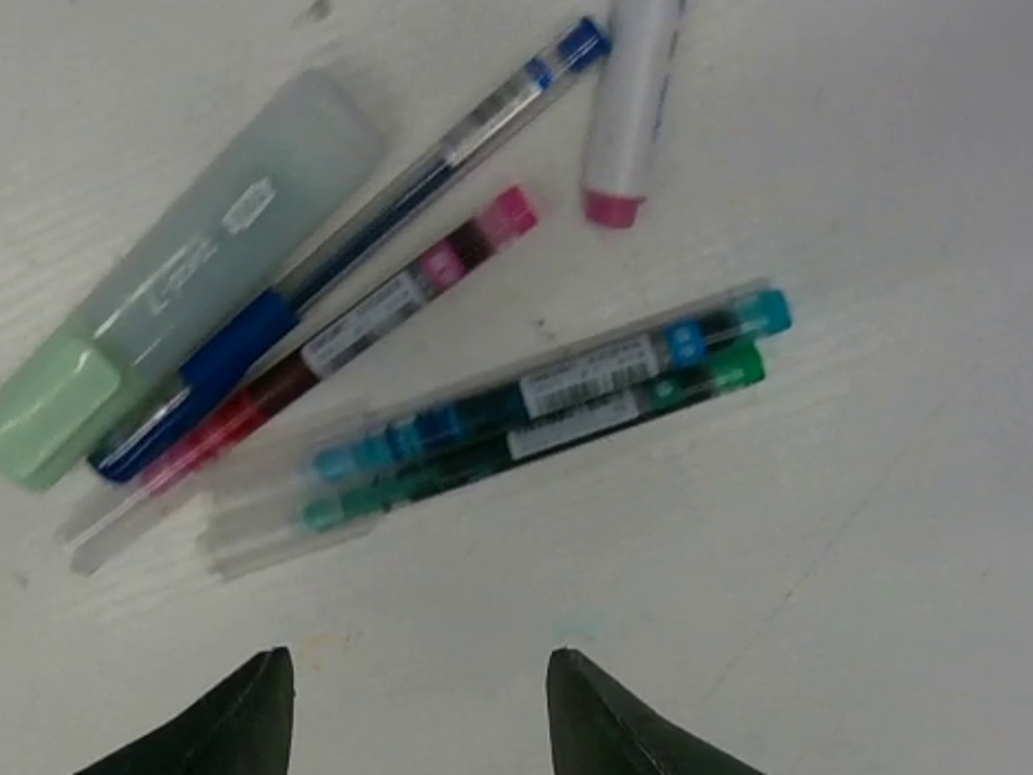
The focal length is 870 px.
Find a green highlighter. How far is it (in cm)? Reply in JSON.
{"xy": [177, 277], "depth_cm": 18.4}
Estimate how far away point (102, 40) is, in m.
0.18
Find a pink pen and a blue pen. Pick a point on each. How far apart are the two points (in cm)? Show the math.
Pink pen: at (341, 343), depth ≈ 19.3 cm
Blue pen: at (363, 232), depth ≈ 18.6 cm
Difference in the image plane ≈ 2.3 cm
Depth difference = 19.3 - 18.6 = 0.7 cm
Distance = sqrt(difference in the image plane^2 + depth difference^2) = sqrt(2.3^2 + 0.7^2) = 2.4 cm
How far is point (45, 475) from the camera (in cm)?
20.4
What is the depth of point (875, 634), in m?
0.23
